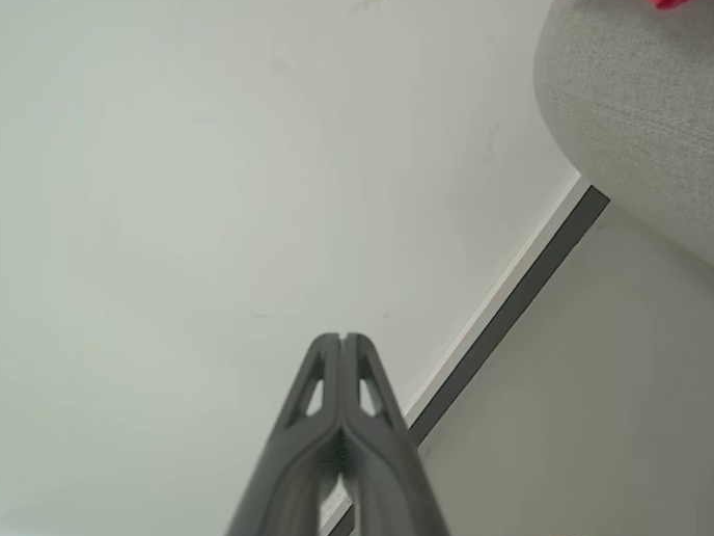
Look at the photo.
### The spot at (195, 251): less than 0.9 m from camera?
yes

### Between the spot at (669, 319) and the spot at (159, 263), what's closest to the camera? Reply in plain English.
From the camera's viewpoint, the closer of the spot at (669, 319) and the spot at (159, 263) is the spot at (669, 319).

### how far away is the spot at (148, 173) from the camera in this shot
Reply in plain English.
In camera coordinates, the spot at (148, 173) has a depth of 0.639 m.

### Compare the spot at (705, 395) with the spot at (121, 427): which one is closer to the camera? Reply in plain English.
Between the spot at (705, 395) and the spot at (121, 427), the one more in the foreground is the spot at (705, 395).

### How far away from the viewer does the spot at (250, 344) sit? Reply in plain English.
The distance from the camera to the spot at (250, 344) is 0.764 m.

